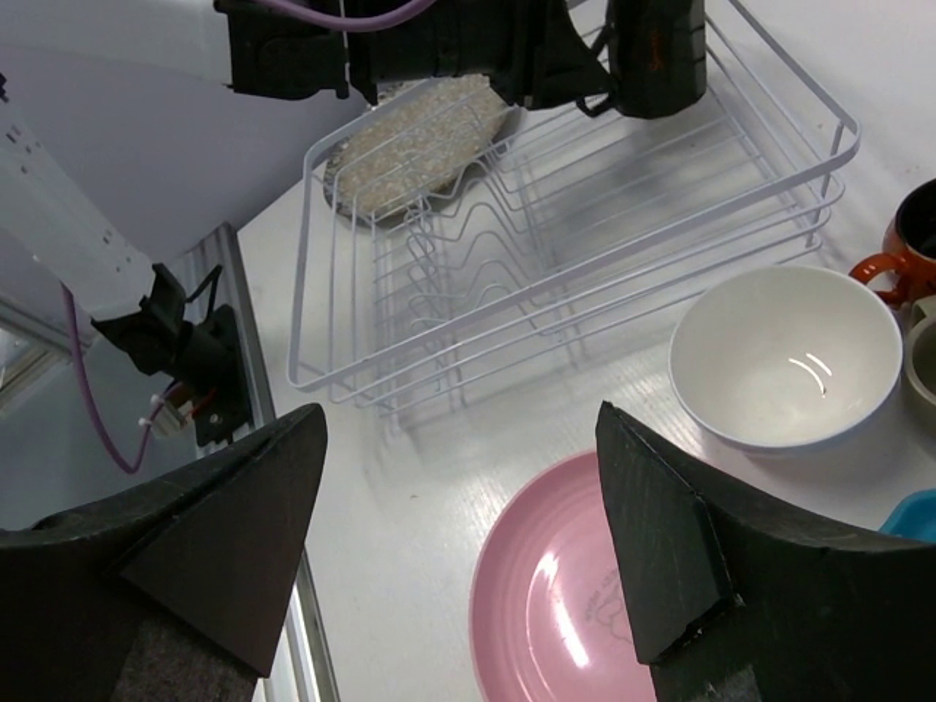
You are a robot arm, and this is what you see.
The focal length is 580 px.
[request] The pink plate at (x=550, y=629) doesn't move. Which way, right or left, does the white bowl at (x=784, y=357) need to travel in the image to reach it? Format: JSON
[reply] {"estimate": "left"}
[request] In terms of distance from the camera, is the dish rack at (x=579, y=225) closer or farther than the white bowl at (x=784, y=357)? Format: JSON
[reply] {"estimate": "farther"}
[request] On screen, is the dish rack at (x=579, y=225) positioned down or up compared with the pink plate at (x=550, y=629)? Format: JSON
[reply] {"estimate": "up"}
[request] With the dish rack at (x=579, y=225) as the fixed target, is the white bowl at (x=784, y=357) moved down or up in the image? Format: JSON
[reply] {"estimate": "up"}
[request] which way do i move the gripper sideways to line up with the dish rack at (x=579, y=225)? Format: JSON
[reply] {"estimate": "right"}
[request] Taking the pink plate at (x=550, y=629) as the reference, is the dish rack at (x=579, y=225) farther or closer from the camera's point of view? Format: JSON
[reply] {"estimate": "farther"}
